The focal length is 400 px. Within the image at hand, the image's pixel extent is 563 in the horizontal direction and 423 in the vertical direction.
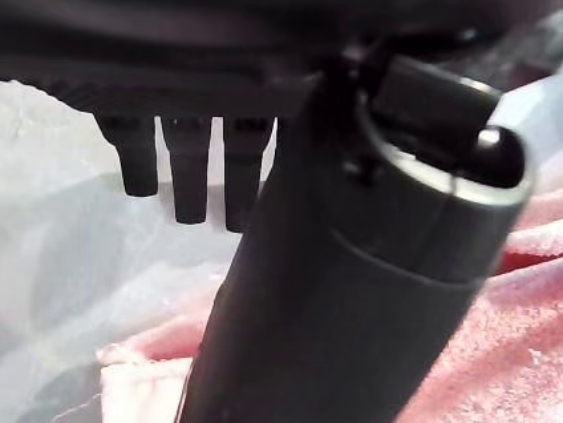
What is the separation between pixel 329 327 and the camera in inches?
2.59

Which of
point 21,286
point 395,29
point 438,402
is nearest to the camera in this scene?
point 395,29

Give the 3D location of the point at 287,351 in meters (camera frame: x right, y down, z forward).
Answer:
(0.001, 0.024, 0.070)

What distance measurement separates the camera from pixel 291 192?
0.213ft

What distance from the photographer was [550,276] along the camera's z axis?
0.147 metres

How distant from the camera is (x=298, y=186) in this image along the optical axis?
63mm

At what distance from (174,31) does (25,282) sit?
0.624ft

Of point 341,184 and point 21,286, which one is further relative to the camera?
point 21,286

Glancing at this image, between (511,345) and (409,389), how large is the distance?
0.298 feet

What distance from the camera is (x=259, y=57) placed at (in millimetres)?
53

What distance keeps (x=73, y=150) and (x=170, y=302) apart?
87 mm

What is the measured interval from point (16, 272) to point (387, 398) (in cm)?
18.6

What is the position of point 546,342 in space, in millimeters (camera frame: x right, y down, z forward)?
(88, 44, 143)

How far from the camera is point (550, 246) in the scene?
0.529 ft

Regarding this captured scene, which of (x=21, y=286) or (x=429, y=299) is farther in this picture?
(x=21, y=286)

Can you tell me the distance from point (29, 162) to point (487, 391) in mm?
196

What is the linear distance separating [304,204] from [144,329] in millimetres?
174

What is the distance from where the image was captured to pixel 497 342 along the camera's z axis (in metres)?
0.149

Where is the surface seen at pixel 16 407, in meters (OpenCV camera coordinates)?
(-0.162, 0.120, 0.229)

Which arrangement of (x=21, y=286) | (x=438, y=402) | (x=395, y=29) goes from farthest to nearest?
1. (x=21, y=286)
2. (x=438, y=402)
3. (x=395, y=29)

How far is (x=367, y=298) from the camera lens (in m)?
0.063

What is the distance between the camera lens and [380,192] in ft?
0.185

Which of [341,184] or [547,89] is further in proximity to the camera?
[547,89]
